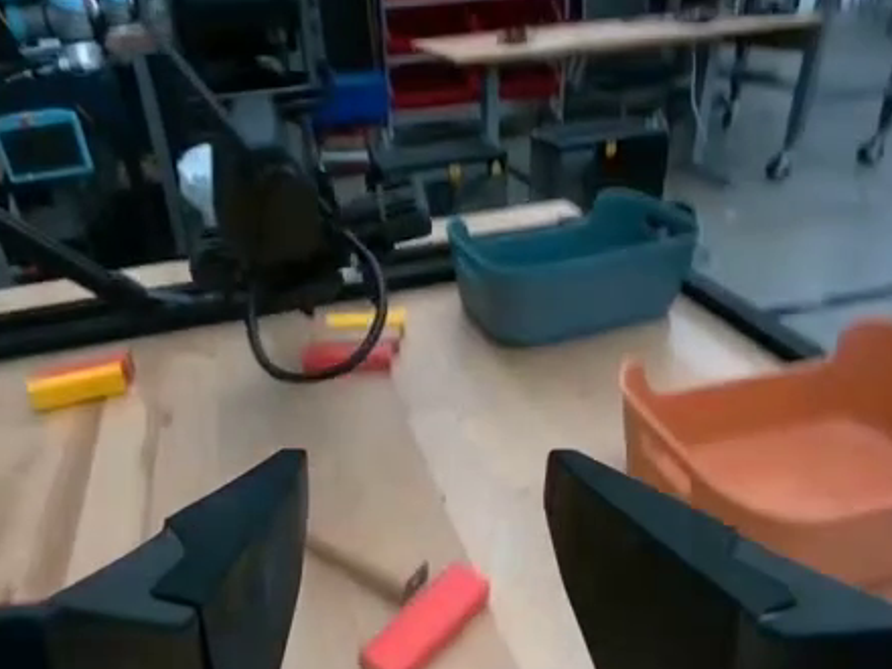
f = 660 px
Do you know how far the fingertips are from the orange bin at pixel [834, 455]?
Roughly 42.1 cm
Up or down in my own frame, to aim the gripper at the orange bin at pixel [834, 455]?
Down
